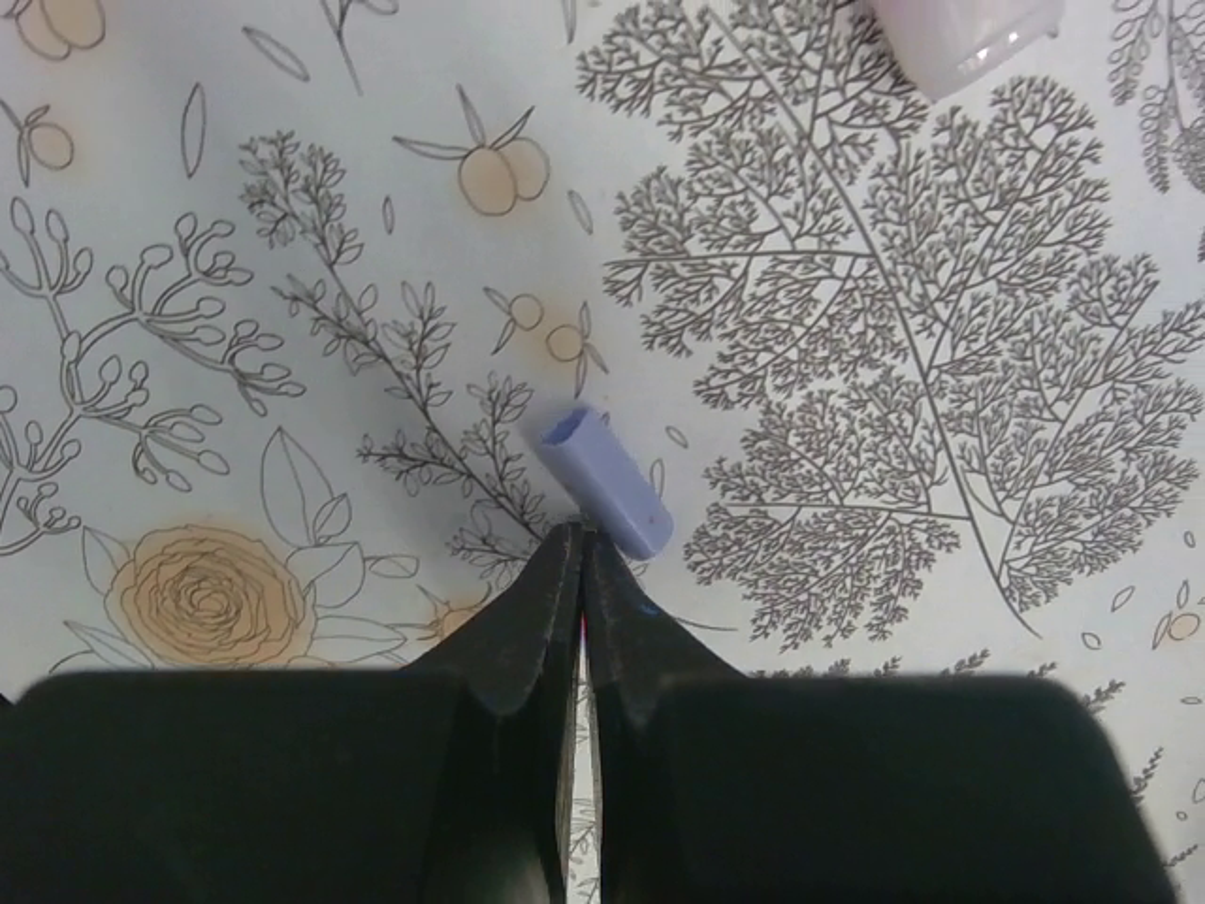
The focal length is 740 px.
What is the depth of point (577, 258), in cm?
12.8
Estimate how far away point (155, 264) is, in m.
0.125
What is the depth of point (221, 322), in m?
0.130
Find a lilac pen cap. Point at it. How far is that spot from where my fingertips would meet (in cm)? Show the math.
Where the fingertips would meet: at (581, 548), depth ≈ 14.9 cm
Lilac pen cap: at (584, 452), depth ≈ 13.6 cm
Ahead = object depth - fingertip depth = 13.6 - 14.9 = -1.3 cm
Right of the fingertips ≈ 0.1 cm
Down from the fingertips ≈ -1.9 cm
Distance = √(ahead² + right² + down²) = √((-1.3)² + 0.1² + (-1.9)²) = 2.3 cm
